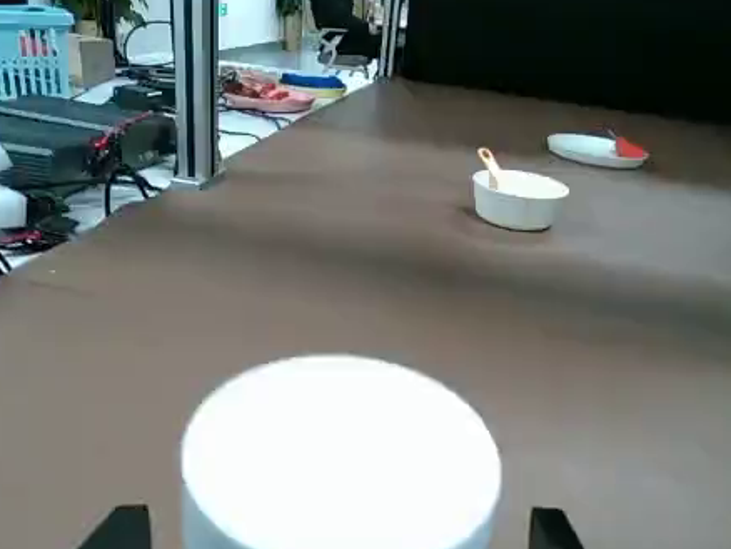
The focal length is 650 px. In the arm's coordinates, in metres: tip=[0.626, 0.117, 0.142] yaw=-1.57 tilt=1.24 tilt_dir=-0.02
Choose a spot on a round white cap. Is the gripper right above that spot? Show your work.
Round white cap: pixel (332, 463)
Going straight down, the gripper lands at: (344, 516)
Offset right in the picture ≈ -0.002 m
Offset up in the picture ≈ -0.028 m, after correcting for the viewing angle (in raw pixels, the point is above the landing spot)
Picture right, in the arm's axes = (cos(yaw), sin(yaw)) = (cos(-1.57), sin(-1.57)) = (0.001, -1.000)
Picture up, in the arm's axes = (-sin(yaw), cos(yaw)) = (1.000, 0.001)
Move = offset right * picture right + offset up * picture up = -0.002 * (0.001, -1.000) + (-0.028) * (1.000, 0.001) = (-0.028, 0.002) m
Target = tip + move = (0.626, 0.117) + (-0.028, 0.002) = (0.598, 0.119) m
Distance to move = sqrt((-0.028)^2 + 0.002^2) = 0.028 m
Lined up (within 0.02 m)? 0.028 >= 0.02, so no
